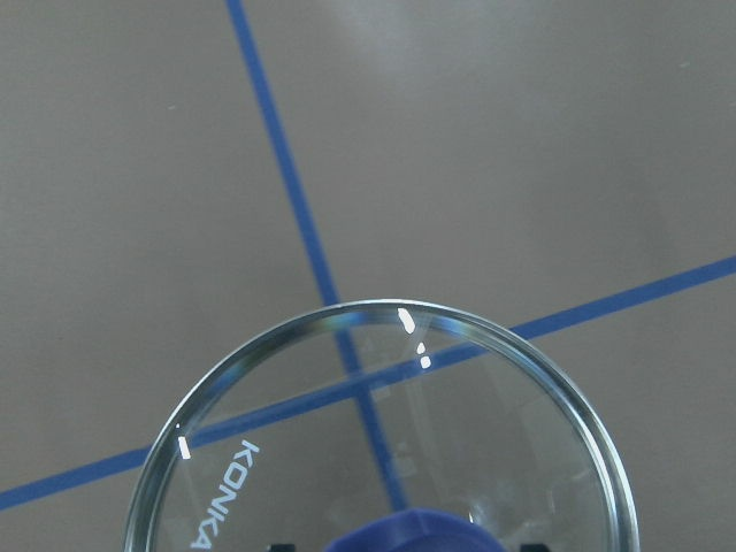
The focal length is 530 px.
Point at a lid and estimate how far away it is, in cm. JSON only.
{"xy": [374, 426], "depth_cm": 30.6}
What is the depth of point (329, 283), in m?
0.333
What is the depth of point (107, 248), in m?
0.337
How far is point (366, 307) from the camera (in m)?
0.223
